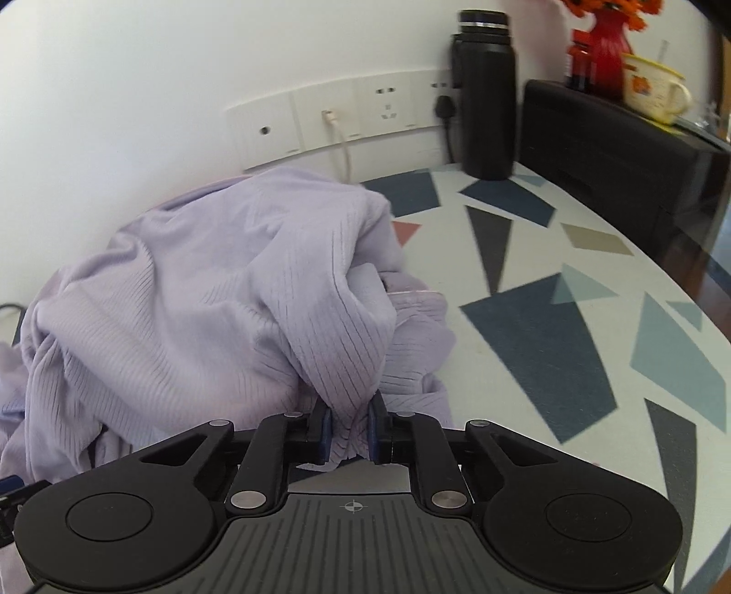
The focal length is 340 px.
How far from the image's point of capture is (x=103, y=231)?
16.21 inches

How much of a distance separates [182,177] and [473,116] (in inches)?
16.62

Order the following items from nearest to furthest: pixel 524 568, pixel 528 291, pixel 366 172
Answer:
pixel 524 568 → pixel 528 291 → pixel 366 172

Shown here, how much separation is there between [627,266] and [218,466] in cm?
42.6

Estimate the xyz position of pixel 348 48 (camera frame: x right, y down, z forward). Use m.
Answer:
(-0.004, -0.371, 0.355)

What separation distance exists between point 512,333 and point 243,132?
412 millimetres

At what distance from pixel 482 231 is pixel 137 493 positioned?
15.51 inches

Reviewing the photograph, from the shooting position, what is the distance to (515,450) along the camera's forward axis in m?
0.074

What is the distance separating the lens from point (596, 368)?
22.2 centimetres

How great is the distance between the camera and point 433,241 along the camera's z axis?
1.186 ft

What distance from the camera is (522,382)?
0.230 m

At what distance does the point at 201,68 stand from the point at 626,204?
58.8cm

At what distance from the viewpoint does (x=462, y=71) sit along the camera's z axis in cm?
35.6

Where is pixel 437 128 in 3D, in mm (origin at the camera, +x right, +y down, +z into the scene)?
(137, -305, 469)

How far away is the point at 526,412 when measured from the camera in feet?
0.700

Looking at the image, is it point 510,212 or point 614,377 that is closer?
point 614,377

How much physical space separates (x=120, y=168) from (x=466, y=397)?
510 millimetres

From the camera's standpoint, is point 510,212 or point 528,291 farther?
point 510,212

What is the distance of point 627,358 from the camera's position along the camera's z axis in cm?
22.1

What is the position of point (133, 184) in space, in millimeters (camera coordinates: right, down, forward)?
(-316, -195, 390)

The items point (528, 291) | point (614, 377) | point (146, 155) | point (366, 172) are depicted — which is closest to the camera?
point (614, 377)

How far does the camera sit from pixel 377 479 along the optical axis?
19.9 cm

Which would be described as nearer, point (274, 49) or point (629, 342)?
point (629, 342)
